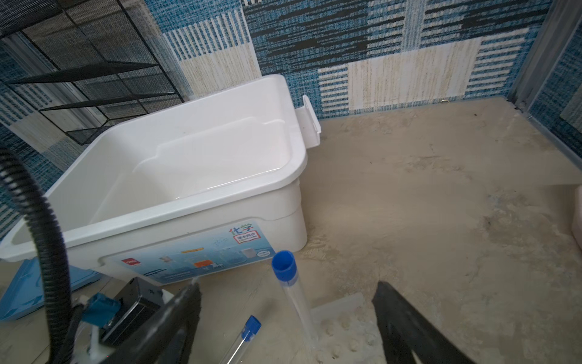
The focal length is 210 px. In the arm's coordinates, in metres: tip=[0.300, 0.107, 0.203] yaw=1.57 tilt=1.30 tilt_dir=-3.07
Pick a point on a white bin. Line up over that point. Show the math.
White bin: at (195, 226)
Spot straight below the gripper: (329, 363)
Offset right in the image ≈ -0.111 m
Offset up in the image ≈ 0.093 m
Image right, in the arm's axes = (cos(yaw), sin(yaw)) = (cos(1.57), sin(1.57)) = (0.001, 1.000)
Image up, in the arm's axes = (-sin(yaw), cos(yaw)) = (-1.000, 0.001)
Move = offset right · image right + offset up · image up = -0.111 · (0.001, 1.000) + 0.093 · (-1.000, 0.001) = (-0.093, -0.111) m
Goal = tip + move = (0.300, 0.107) + (-0.093, -0.111) = (0.207, -0.004) m
Distance to move = √((-0.093)² + (-0.111)²) = 0.145 m
Lined up before moving (within 0.02 m)? 0.145 ≥ 0.02, so no
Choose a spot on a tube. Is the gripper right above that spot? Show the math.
Tube: at (283, 264)
Spot straight below the gripper: (329, 363)
Offset right in the image ≈ -0.009 m
Offset up in the image ≈ 0.031 m
Image right, in the arm's axes = (cos(yaw), sin(yaw)) = (cos(1.57), sin(1.57)) = (0.001, 1.000)
Image up, in the arm's axes = (-sin(yaw), cos(yaw)) = (-1.000, 0.001)
Move = offset right · image right + offset up · image up = -0.009 · (0.001, 1.000) + 0.031 · (-1.000, 0.001) = (-0.031, -0.009) m
Goal = tip + move = (0.300, 0.107) + (-0.031, -0.009) = (0.269, 0.098) m
Distance to move = √((-0.031)² + (-0.009)²) = 0.032 m
Lined up (within 0.02 m)? 0.032 ≥ 0.02, so no
